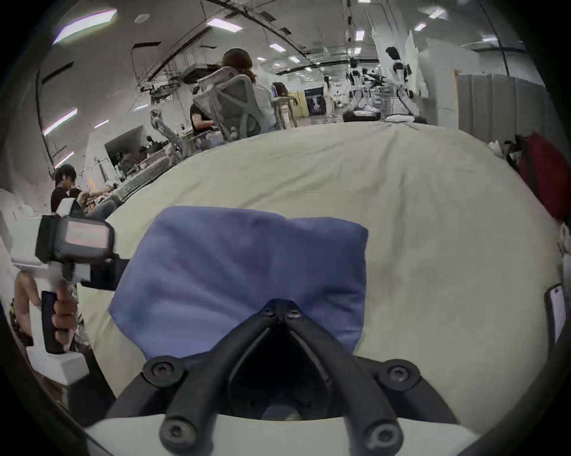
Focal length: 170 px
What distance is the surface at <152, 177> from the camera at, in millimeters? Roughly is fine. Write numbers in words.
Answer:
One thousand five hundred sixty millimetres
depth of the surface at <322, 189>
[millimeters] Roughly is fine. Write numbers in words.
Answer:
Two hundred forty-four millimetres
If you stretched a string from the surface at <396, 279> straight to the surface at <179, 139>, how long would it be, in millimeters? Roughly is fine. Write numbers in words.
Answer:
One thousand nine hundred forty-eight millimetres
